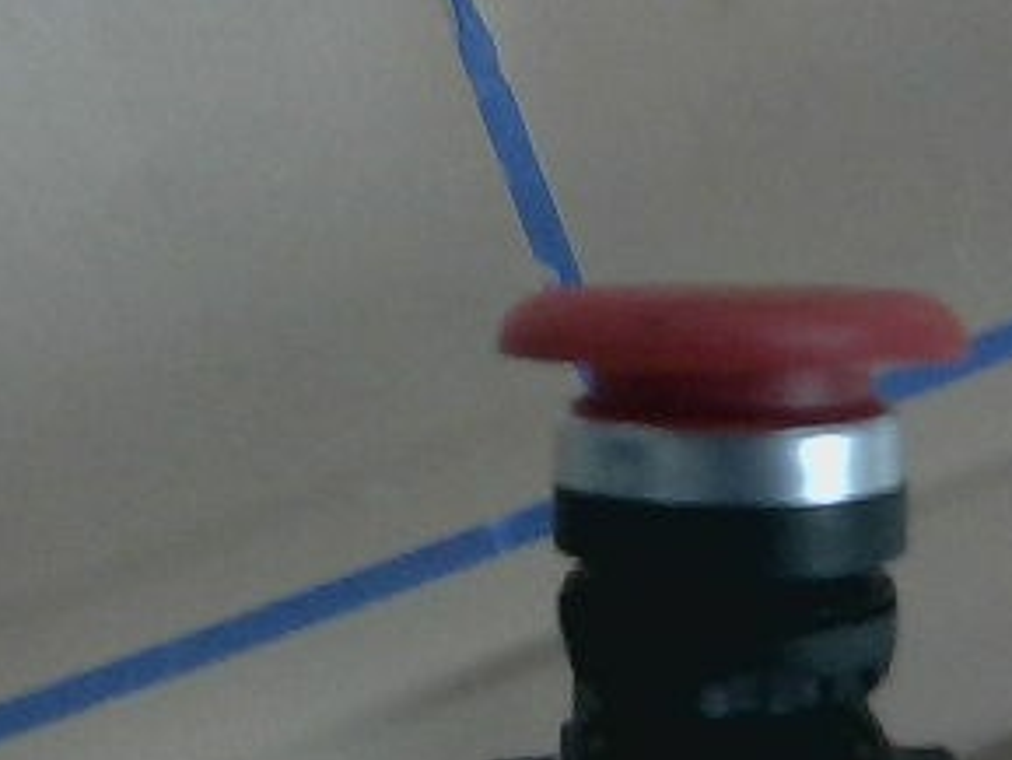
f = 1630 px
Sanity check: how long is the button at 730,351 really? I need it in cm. 3.9 cm
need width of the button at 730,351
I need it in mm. 12 mm
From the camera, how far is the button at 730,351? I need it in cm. 13.4 cm
